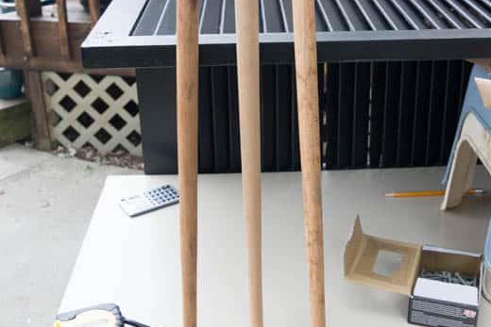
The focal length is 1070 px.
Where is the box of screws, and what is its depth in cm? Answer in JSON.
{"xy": [447, 290], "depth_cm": 151.4}
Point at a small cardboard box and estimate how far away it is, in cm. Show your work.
Pixel: (410, 282)
Edge pixels: (347, 243), (478, 308)
Span in the image = sqrt((478 - 347)^2 + (308 - 243)^2) = 146 px
Real span ≈ 21.4 cm
Depth = focal length * real span / span in the image = 1070 * 21.4 / 146 = 156.8 cm
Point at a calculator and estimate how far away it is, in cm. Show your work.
Pixel: (149, 201)
Edge pixels: (122, 208), (177, 192)
Span in the image = sqrt((177 - 122)^2 + (208 - 192)^2) = 57 px
Real span ≈ 9.7 cm
Depth = focal length * real span / span in the image = 1070 * 9.7 / 57 = 182.1 cm
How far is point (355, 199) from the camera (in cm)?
182.8
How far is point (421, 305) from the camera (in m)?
1.497
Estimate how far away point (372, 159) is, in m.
1.974
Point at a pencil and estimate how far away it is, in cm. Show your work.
Pixel: (431, 193)
Edge pixels: (385, 195), (486, 191)
Span in the image = sqrt((486 - 385)^2 + (195 - 191)^2) = 101 px
Real span ≈ 17.6 cm
Depth = focal length * real span / span in the image = 1070 * 17.6 / 101 = 186.5 cm
